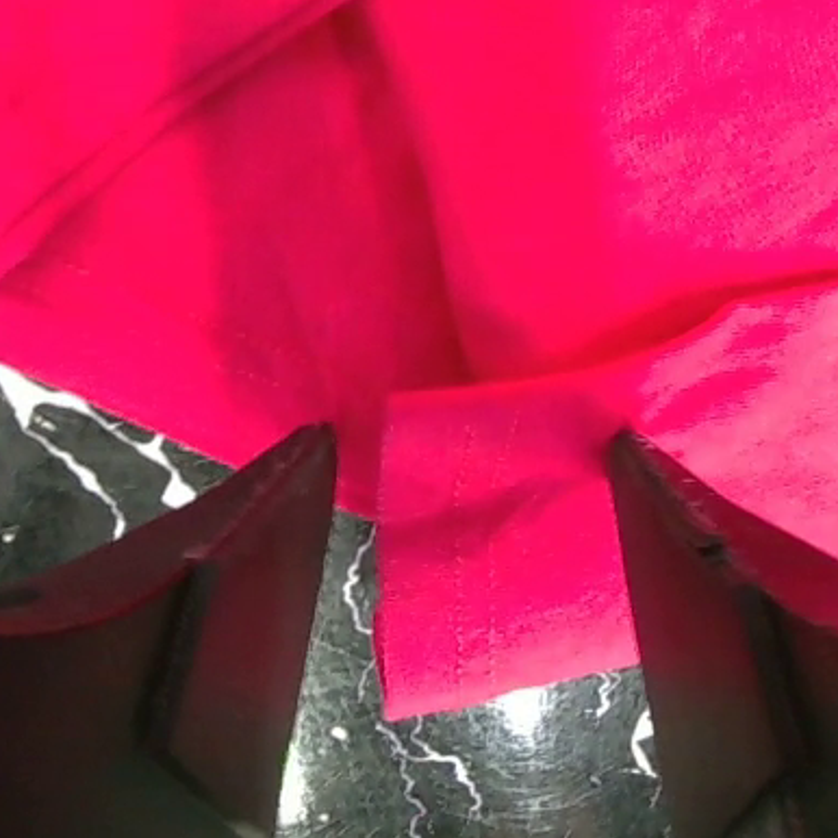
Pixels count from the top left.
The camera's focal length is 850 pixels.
Right now, the red cloth seen at (483, 144) is 54 millimetres from the gripper tips.
